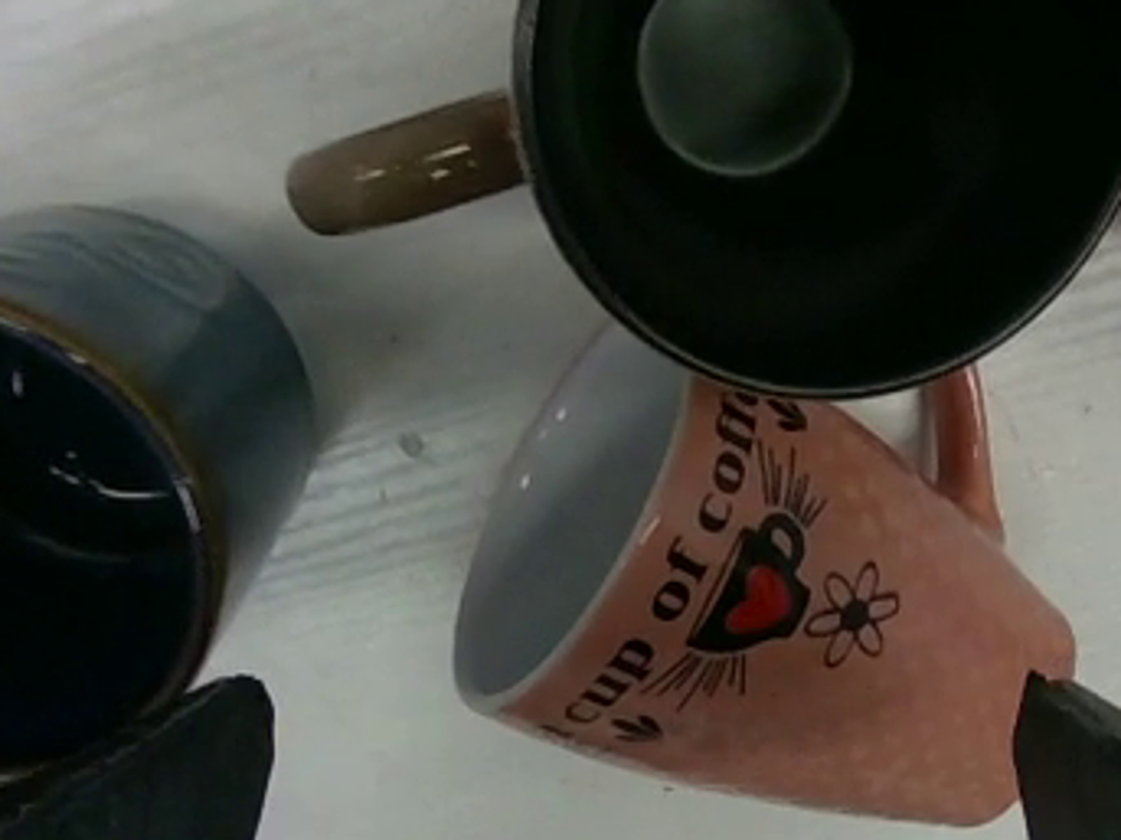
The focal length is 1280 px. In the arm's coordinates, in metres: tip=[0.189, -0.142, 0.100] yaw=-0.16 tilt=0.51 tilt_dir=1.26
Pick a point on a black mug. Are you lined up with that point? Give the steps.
Black mug: pixel (838, 63)
Spot straight below the gripper: (622, 671)
Error right in the image: about 0.038 m
Error up in the image: about 0.078 m
Image right, in the arm's axes = (cos(yaw), sin(yaw)) = (cos(-0.16), sin(-0.16)) = (0.987, -0.159)
Image up, in the arm's axes = (-sin(yaw), cos(yaw)) = (0.159, 0.987)
Move = error right * image right + error up * image up = 0.038 * (0.987, -0.159) + 0.078 * (0.159, 0.987) = (0.050, 0.071) m
Goal = tip + move = (0.189, -0.142) + (0.050, 0.071) = (0.239, -0.071) m
Length of the move = sqrt(0.050^2 + 0.071^2) = 0.087 m
Lined up (within 0.02 m)? 0.087 >= 0.02, so no
